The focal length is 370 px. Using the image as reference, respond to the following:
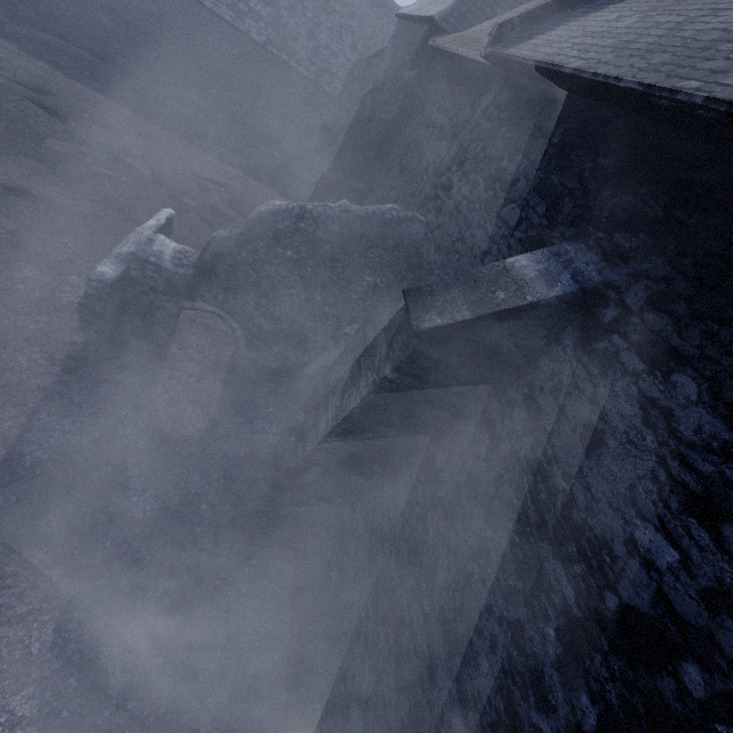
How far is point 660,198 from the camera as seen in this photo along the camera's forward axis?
2.69 metres

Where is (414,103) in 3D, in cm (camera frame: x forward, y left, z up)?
(1241, -161, 890)

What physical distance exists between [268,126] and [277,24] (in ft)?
21.6

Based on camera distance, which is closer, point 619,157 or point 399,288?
point 619,157

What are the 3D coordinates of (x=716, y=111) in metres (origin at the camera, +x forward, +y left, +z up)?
(2.11, -2.01, 1.47)

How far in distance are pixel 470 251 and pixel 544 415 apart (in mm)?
2532

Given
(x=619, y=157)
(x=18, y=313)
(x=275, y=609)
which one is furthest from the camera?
(x=18, y=313)

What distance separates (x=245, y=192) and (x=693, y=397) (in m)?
15.3

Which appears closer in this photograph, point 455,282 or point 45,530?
point 455,282

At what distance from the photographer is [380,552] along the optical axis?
411cm

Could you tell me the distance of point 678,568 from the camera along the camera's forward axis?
1.91 meters

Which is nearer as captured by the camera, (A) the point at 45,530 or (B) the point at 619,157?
(B) the point at 619,157

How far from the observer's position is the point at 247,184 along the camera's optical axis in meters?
14.7

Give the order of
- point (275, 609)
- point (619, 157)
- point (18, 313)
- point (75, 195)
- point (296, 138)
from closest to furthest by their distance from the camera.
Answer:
point (619, 157)
point (275, 609)
point (18, 313)
point (75, 195)
point (296, 138)

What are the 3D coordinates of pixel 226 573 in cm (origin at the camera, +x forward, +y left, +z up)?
(539, 207, -304)

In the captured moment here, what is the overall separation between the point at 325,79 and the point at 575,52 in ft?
83.5

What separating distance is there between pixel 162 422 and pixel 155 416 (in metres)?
0.16

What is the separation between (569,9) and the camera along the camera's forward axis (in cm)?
514

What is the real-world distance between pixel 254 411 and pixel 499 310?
5.94 meters

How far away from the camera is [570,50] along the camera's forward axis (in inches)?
150

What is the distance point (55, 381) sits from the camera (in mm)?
5879

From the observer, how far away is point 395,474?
14.4ft

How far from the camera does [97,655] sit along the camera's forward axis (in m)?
4.18
